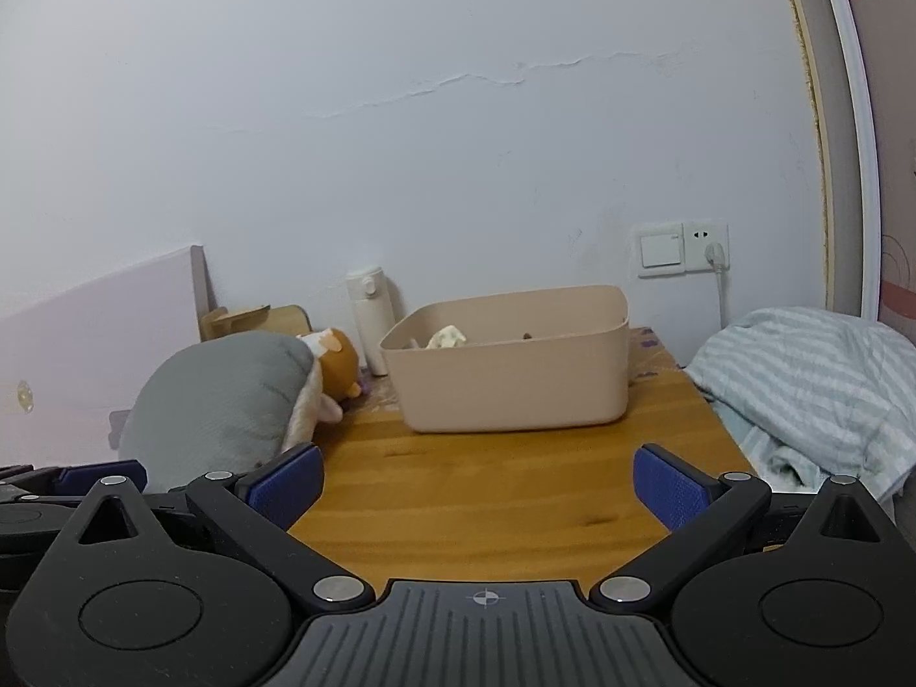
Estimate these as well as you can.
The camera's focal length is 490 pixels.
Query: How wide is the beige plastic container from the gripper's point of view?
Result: 26.2 cm
